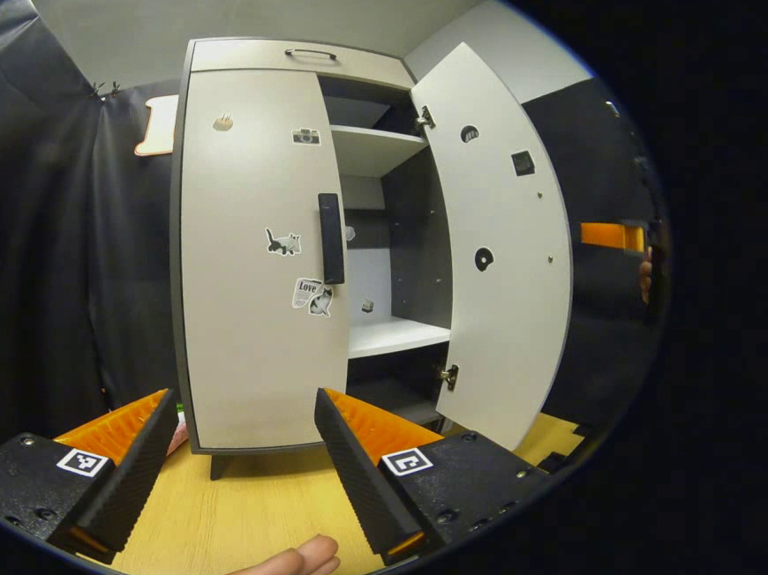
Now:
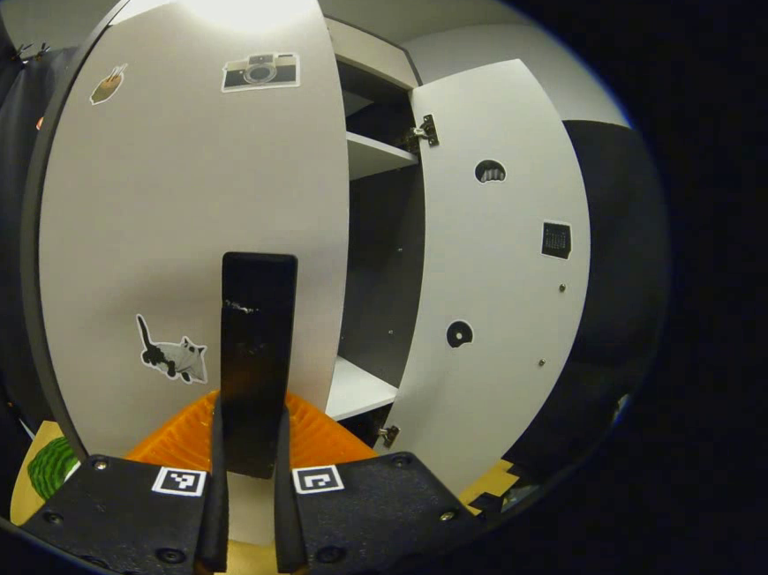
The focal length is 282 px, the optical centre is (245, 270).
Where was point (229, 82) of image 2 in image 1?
[293, 143]
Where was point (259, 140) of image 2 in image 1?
[308, 165]
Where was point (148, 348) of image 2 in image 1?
[275, 245]
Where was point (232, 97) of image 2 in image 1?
[295, 149]
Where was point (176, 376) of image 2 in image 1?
[288, 255]
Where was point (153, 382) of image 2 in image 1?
[277, 260]
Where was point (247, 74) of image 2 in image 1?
[299, 139]
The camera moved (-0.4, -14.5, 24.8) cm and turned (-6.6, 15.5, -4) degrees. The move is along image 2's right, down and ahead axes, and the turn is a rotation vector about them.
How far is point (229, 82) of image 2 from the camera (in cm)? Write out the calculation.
In image 1: (293, 143)
Lens distortion: too large to triangulate
Depth ≈ 13.5 cm
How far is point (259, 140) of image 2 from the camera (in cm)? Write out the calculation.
In image 1: (308, 165)
Lens distortion: too large to triangulate
Depth ≈ 13.6 cm
